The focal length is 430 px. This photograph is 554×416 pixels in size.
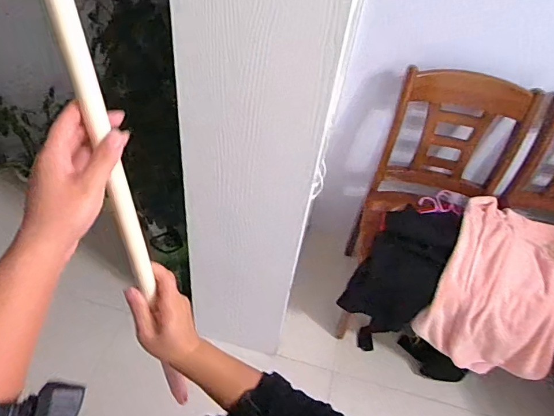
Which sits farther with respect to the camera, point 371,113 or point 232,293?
point 371,113

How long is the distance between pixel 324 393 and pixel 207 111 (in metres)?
1.078

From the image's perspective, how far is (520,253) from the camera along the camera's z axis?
3.839 feet

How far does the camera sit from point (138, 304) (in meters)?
0.467

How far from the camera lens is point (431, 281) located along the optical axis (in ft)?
4.060

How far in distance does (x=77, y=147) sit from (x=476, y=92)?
1.264 metres

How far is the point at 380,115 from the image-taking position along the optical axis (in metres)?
1.502

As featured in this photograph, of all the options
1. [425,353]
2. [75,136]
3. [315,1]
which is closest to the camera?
[75,136]

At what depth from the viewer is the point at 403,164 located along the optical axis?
4.755 feet

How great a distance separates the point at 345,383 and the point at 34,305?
1.384m

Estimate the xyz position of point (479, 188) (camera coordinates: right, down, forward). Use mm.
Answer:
(660, -63, 1391)

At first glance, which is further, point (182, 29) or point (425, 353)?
point (425, 353)

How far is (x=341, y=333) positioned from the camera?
1.521 meters

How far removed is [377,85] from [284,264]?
70.7 centimetres

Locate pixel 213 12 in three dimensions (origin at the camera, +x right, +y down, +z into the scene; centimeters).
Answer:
(-10.9, -33.6, 73.1)

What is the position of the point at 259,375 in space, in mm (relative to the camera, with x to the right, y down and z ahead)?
(-20, 195, 496)

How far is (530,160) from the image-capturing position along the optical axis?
1.282 meters

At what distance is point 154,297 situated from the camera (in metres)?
0.468

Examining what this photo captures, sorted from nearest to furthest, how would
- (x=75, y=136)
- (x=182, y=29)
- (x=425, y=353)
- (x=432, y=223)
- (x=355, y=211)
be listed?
(x=75, y=136) → (x=182, y=29) → (x=432, y=223) → (x=425, y=353) → (x=355, y=211)

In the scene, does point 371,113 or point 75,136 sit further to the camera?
point 371,113

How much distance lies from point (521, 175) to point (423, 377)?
2.429 ft

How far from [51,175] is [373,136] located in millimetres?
1363

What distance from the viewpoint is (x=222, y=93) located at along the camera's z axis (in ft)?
2.750
